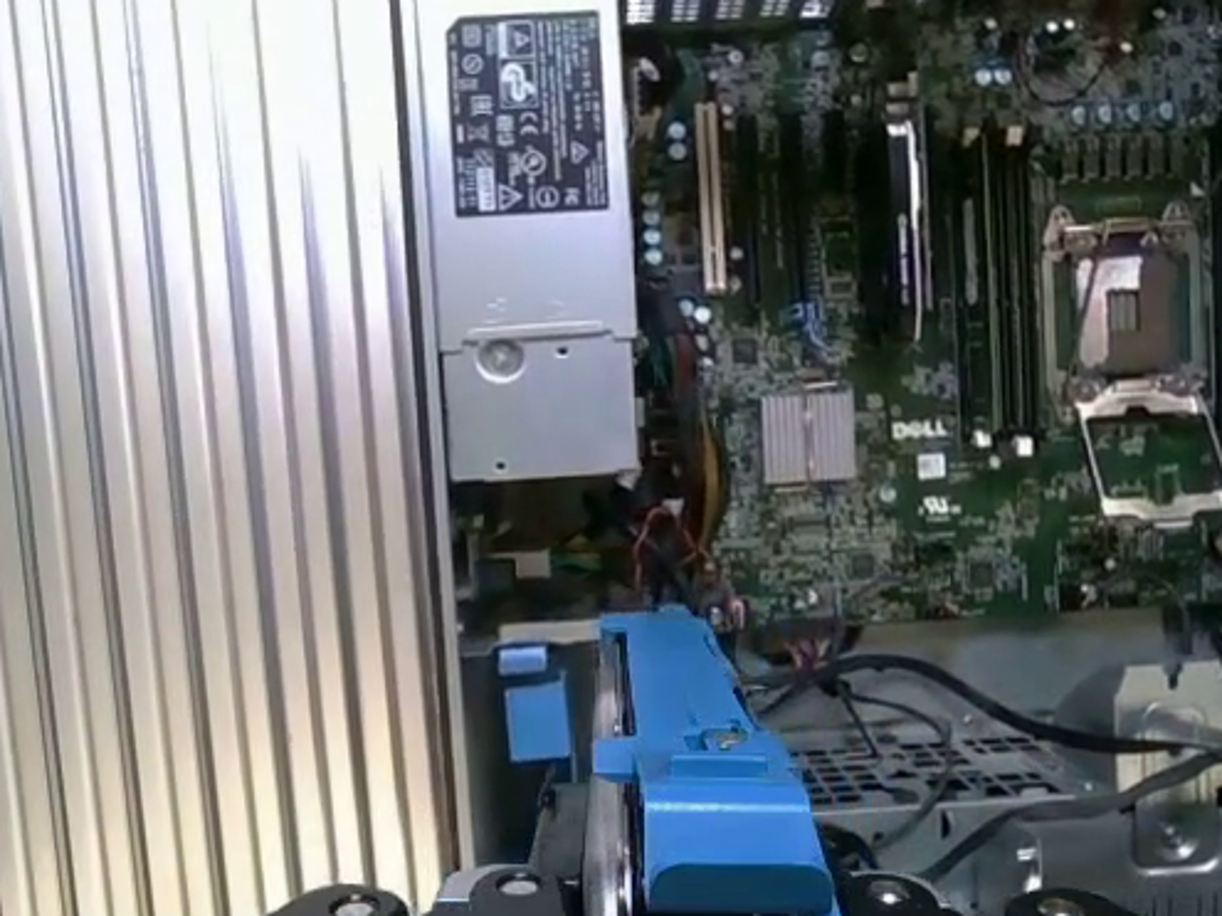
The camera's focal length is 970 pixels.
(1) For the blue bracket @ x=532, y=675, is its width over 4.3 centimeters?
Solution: Nope.
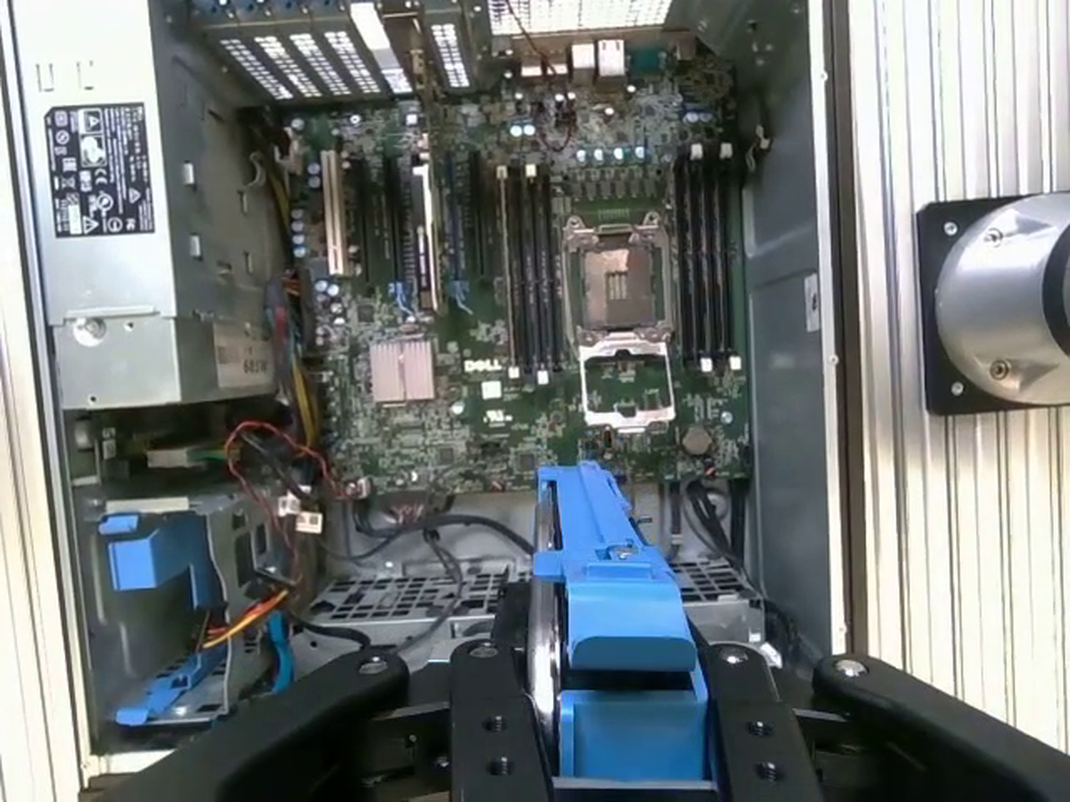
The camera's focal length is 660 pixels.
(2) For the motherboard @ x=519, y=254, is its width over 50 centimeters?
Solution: Nope.
